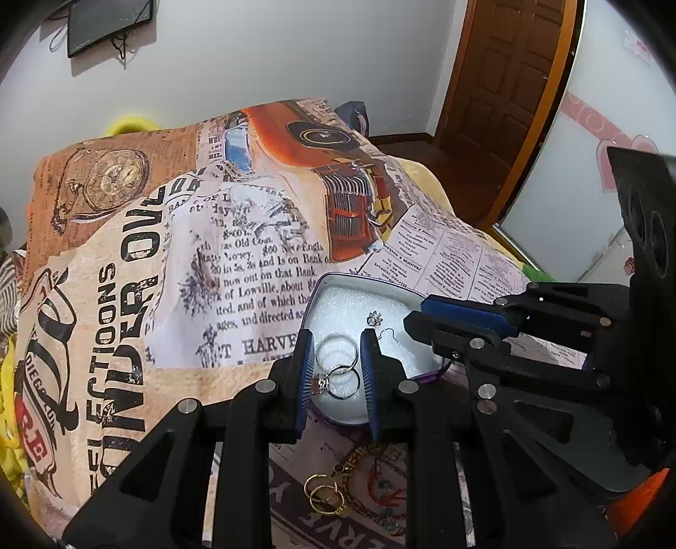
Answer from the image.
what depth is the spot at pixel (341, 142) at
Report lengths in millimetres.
485 mm
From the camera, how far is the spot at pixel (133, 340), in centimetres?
12.7 cm
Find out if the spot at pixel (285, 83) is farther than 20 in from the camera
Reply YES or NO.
YES
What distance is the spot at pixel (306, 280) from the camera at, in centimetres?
20.0 cm
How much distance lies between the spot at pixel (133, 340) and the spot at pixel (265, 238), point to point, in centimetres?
12.8 cm
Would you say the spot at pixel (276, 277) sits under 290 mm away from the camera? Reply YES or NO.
YES
